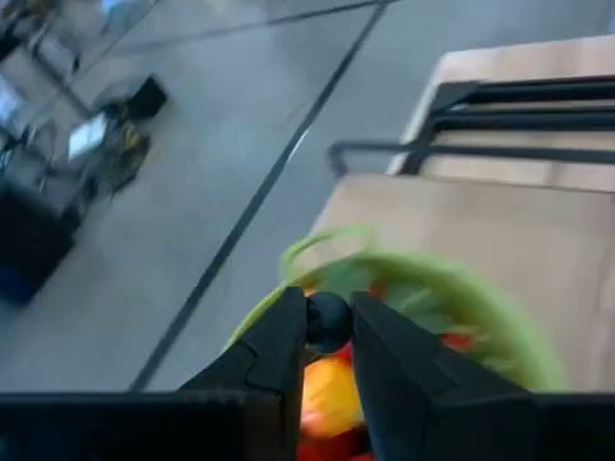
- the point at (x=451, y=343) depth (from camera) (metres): 0.194
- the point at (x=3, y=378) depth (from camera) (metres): 1.876
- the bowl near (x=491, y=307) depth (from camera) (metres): 0.184
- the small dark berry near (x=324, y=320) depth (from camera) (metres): 0.102
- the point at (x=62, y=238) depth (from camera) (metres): 2.282
